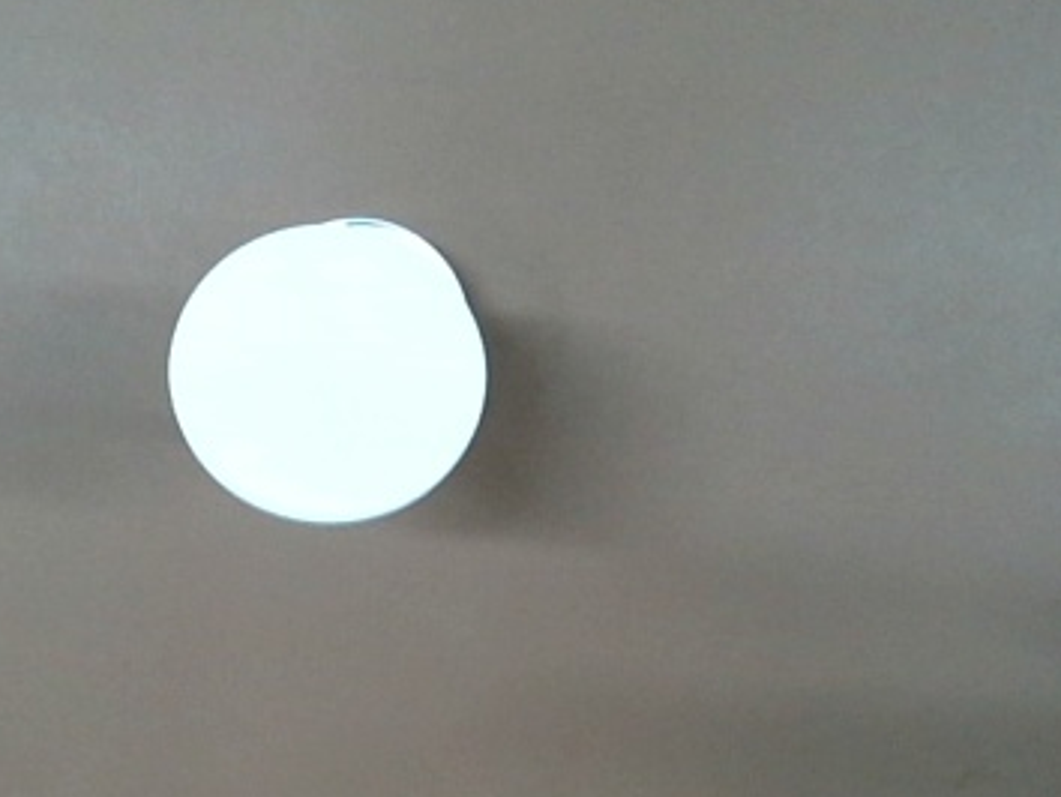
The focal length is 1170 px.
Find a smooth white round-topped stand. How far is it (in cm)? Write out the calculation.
Location: (328, 352)
Edge pixels: (182, 423), (475, 325)
Size in the image = √((475 − 182)² + (423 − 325)²) = 309 px
Real size ≈ 11.2 cm
Distance = focal length × real size / size in the image = 1170 × 11.2 / 309 = 42.4 cm
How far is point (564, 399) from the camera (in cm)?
64.4
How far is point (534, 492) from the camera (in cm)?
65.4
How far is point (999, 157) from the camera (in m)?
0.61
